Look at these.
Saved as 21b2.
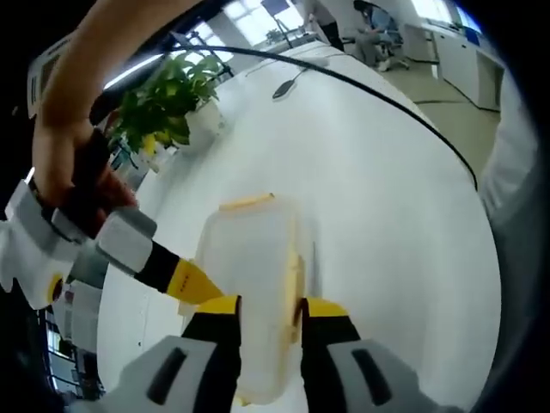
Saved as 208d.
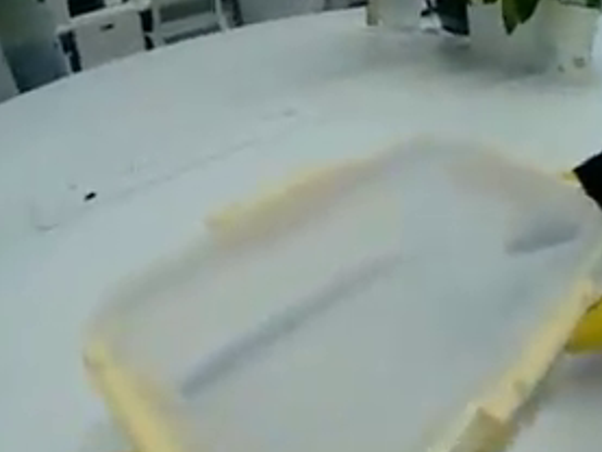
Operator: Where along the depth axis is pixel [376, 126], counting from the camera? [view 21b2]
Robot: Around 234 millimeters.
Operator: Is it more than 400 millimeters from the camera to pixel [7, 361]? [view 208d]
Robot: Nope.
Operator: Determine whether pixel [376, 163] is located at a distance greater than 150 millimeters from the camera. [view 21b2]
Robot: Yep.
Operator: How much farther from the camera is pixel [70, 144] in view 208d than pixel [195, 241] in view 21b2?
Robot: 158 millimeters.
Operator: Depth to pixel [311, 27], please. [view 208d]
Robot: Around 908 millimeters.
